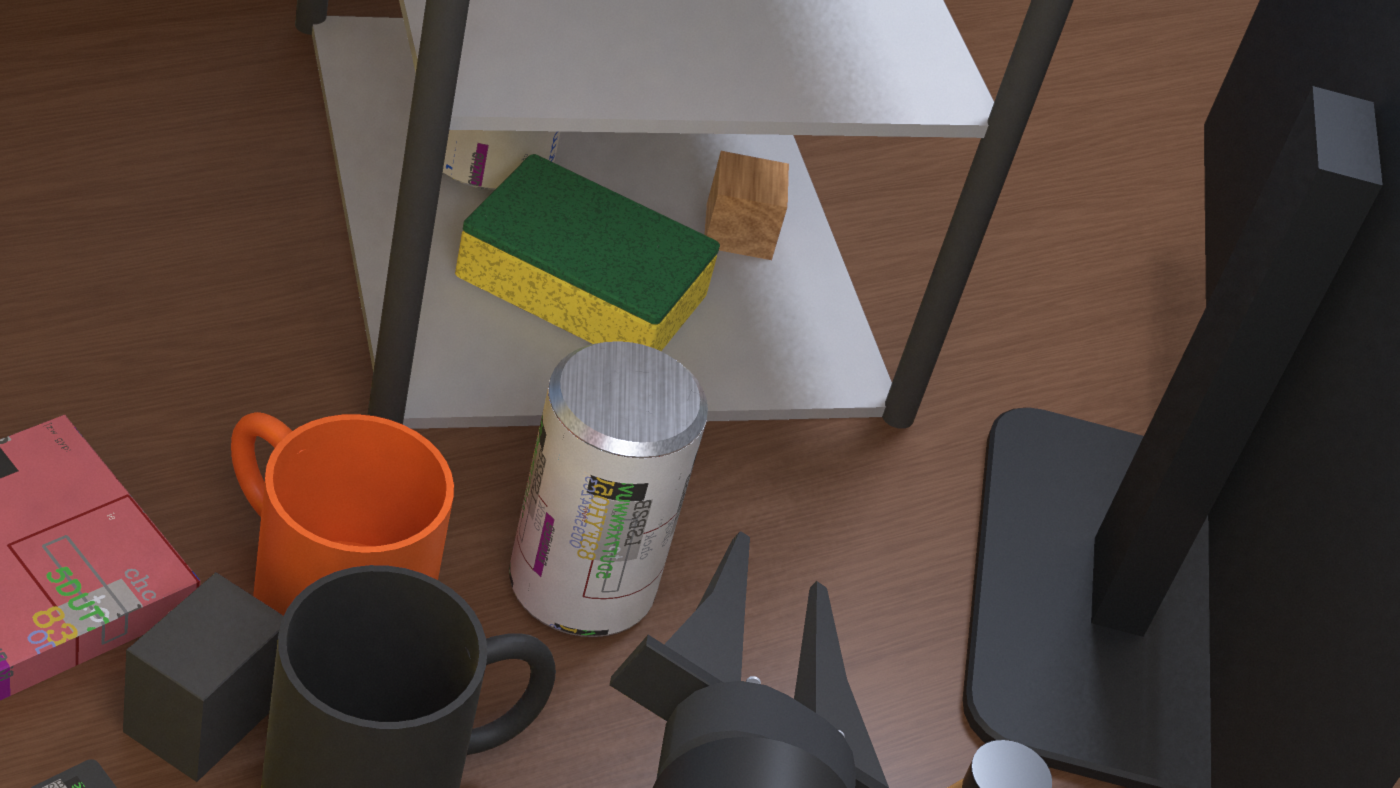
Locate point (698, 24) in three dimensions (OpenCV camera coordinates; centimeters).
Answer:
(-0.1, -16.4, 100.3)

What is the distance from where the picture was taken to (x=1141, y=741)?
98.8cm

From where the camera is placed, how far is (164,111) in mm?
1174

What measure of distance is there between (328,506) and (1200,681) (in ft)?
1.307

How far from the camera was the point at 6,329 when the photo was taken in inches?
40.96

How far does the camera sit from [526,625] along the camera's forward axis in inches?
38.49

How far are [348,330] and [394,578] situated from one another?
25.5 cm

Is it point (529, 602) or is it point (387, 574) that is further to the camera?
point (529, 602)

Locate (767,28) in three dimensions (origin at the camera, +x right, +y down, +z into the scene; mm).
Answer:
(30, -164, 1011)

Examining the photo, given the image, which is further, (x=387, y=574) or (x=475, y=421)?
(x=475, y=421)

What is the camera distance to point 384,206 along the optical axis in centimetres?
114.5

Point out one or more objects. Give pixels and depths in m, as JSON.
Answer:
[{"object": "can", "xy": [606, 487], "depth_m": 0.910}, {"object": "sponge", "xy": [585, 257], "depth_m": 1.092}]

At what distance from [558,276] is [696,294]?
76 millimetres

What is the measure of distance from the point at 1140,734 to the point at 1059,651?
5.3cm

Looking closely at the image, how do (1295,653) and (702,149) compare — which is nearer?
(1295,653)

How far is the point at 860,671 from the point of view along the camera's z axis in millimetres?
997

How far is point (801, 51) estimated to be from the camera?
1.004 m

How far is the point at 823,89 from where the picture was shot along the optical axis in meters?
0.987
